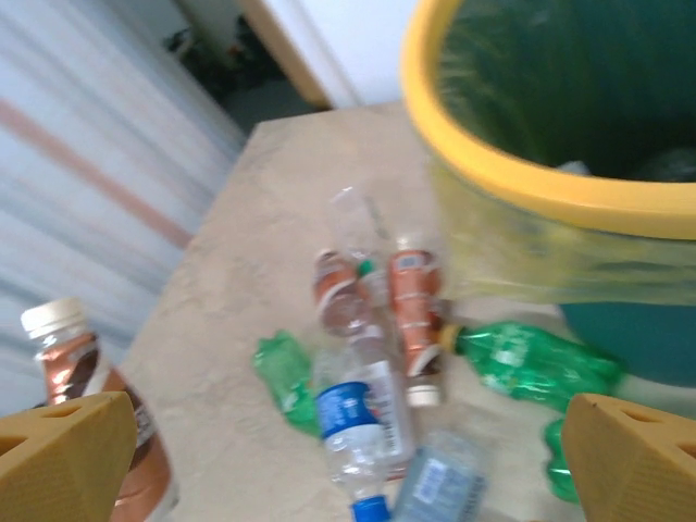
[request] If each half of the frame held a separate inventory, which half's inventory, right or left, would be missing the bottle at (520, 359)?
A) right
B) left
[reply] B
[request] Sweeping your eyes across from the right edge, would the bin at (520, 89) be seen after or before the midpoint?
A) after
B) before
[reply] B
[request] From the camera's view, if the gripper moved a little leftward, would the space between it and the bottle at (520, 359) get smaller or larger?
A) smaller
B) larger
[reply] B
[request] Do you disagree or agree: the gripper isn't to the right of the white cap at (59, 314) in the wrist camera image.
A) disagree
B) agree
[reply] A
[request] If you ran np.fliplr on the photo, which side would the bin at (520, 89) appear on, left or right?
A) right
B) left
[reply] B
